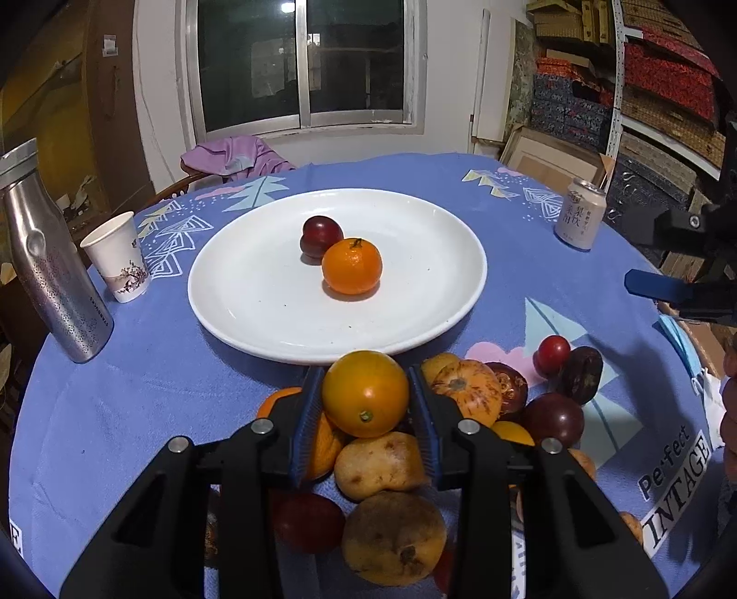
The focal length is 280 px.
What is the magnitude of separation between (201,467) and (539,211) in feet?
1.691

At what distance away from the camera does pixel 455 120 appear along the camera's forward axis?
1222 millimetres

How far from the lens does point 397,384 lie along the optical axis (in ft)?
0.352

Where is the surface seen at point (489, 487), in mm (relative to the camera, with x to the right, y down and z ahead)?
(30, 44, 52)

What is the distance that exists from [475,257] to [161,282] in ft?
1.056

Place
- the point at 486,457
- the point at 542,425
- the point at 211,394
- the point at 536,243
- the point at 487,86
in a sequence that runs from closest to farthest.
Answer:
the point at 486,457 → the point at 542,425 → the point at 211,394 → the point at 536,243 → the point at 487,86

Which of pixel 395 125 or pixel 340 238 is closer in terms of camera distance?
pixel 340 238

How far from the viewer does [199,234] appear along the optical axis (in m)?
0.332

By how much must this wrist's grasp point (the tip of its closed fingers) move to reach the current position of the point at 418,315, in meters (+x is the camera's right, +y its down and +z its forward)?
(0.041, -0.026, 0.076)

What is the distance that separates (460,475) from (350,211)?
304 millimetres

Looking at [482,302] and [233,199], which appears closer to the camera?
[482,302]

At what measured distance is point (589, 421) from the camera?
0.138 m

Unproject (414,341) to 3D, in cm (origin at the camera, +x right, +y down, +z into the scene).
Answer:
(2.8, 2.1, 15.2)

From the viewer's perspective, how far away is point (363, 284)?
20.9 centimetres

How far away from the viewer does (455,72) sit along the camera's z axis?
3.362ft

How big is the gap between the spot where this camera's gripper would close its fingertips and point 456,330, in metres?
0.104

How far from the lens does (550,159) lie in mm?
1009

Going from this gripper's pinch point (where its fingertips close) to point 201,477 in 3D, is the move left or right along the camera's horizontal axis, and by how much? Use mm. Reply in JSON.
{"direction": "left", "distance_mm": 47}

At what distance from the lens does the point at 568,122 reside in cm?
93.1

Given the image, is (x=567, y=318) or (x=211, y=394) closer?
(x=211, y=394)

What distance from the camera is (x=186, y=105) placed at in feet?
2.917

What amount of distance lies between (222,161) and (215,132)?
45.5cm

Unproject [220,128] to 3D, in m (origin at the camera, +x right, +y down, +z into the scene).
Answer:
(-0.727, -0.883, 1.097)

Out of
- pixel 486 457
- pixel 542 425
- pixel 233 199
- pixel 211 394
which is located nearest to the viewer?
pixel 486 457

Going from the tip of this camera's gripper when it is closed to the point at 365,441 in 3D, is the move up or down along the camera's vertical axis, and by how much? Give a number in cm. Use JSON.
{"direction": "down", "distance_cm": 2.5}

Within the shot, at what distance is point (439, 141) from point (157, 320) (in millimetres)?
1512

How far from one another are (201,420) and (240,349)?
6.0 cm
